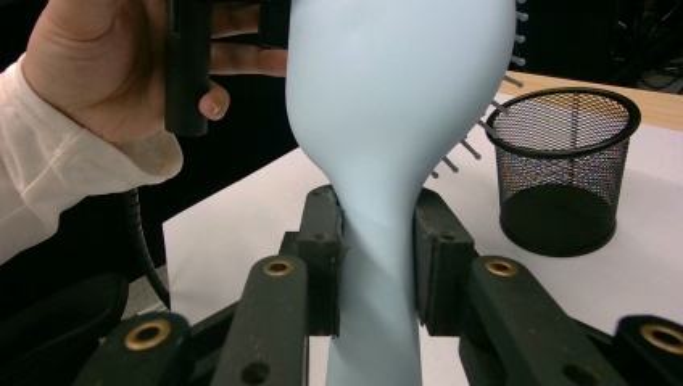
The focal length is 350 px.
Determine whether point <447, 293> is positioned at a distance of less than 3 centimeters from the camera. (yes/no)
No.
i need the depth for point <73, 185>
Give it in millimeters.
224 millimeters.
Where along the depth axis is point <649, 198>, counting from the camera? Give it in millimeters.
276 millimeters.
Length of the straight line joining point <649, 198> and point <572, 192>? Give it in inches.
4.2 inches.
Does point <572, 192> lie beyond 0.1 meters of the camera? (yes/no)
Yes.
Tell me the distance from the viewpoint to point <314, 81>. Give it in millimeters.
92 millimeters.
